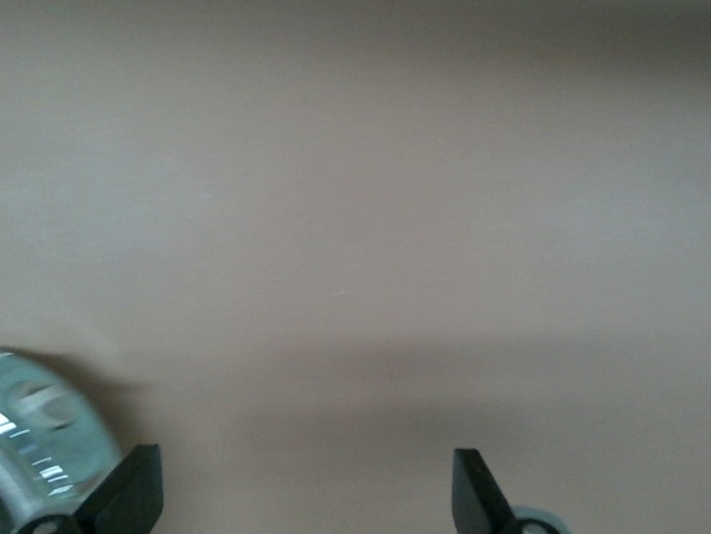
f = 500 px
### How much distance separates the camera from pixel (567, 335)?
approximately 46.1 centimetres

### Of pixel (664, 367) and pixel (123, 321), which has the smaller depth?
pixel (123, 321)

### Along the viewing direction, how far away is pixel (8, 50)?
approximately 39.5 centimetres

### Would you say pixel (474, 383) sits under 20 centimetres away from the camera?
no

